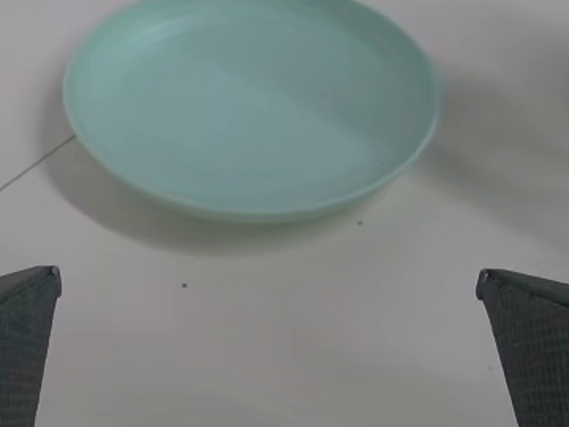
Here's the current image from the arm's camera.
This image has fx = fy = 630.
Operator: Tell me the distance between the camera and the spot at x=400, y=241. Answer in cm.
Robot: roughly 28.0 cm
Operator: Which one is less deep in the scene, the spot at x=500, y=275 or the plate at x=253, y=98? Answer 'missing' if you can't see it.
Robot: the spot at x=500, y=275
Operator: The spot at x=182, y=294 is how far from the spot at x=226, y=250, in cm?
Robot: roughly 2.9 cm
